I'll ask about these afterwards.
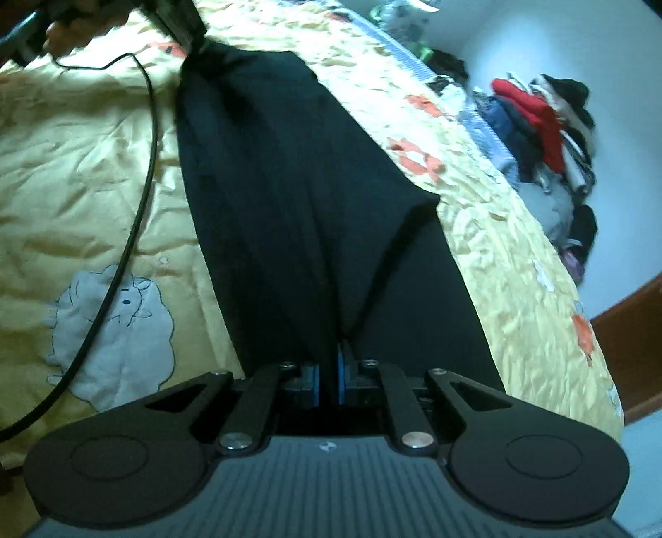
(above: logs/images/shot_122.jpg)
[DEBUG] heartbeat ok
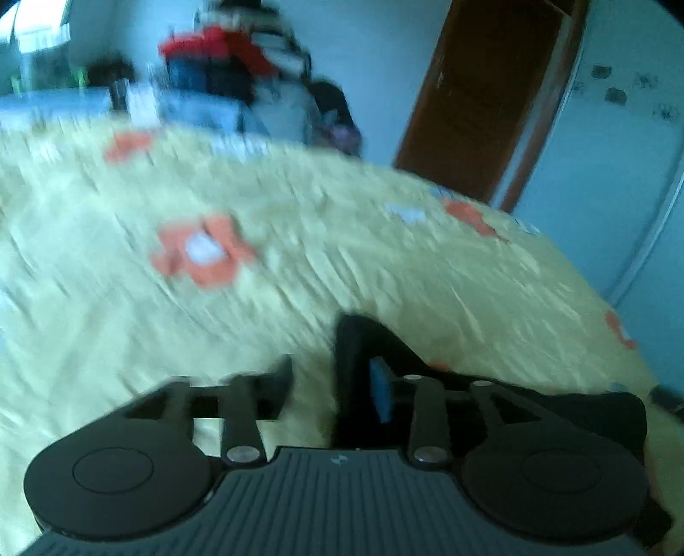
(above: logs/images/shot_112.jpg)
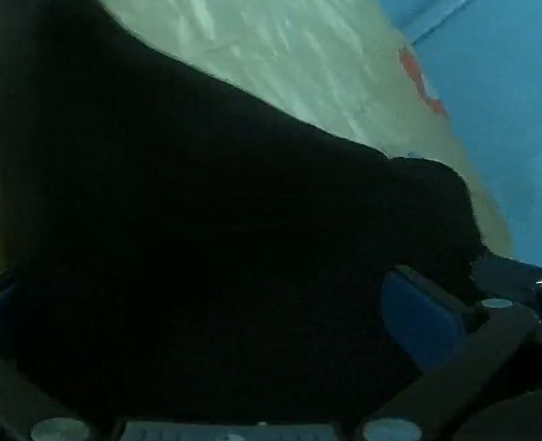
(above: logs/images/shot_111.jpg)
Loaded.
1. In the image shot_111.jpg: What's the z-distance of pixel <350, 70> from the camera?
0.345 m, roughly.
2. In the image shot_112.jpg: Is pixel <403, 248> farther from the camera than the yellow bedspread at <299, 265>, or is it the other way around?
Pixel <403, 248> is further.
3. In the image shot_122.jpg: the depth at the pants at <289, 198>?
Looks like 0.186 m.
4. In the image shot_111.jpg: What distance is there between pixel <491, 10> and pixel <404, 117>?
0.644 m or so.
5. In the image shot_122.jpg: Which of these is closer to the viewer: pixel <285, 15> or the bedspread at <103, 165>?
The bedspread at <103, 165> is nearer the lens.
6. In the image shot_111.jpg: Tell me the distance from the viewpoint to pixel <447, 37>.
Looks like 0.925 m.
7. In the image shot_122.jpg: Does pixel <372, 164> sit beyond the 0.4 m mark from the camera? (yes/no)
No
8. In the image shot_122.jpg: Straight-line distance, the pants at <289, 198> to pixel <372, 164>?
Looks like 0.111 m.
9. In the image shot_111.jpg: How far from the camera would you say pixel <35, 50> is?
0.147 m or so.
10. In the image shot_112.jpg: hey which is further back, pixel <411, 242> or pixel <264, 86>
Probably pixel <264, 86>.
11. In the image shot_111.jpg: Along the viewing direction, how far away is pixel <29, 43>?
Roughly 0.146 m from the viewpoint.
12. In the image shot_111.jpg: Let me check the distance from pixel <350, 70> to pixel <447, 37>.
Roughly 0.676 m.
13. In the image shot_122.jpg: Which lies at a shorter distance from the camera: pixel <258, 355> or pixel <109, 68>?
Pixel <258, 355> is nearer the lens.
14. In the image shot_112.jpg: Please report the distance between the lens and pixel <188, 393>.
0.086 m or so.
